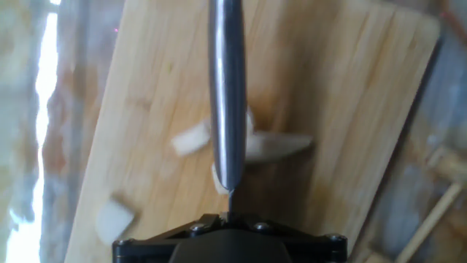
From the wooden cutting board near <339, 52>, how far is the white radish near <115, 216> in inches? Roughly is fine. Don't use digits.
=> Nine inches.
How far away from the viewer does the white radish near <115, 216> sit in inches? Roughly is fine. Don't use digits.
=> Eleven inches.
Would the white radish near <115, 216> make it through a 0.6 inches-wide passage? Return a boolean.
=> False
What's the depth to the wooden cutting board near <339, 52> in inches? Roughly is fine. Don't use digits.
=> Ten inches.
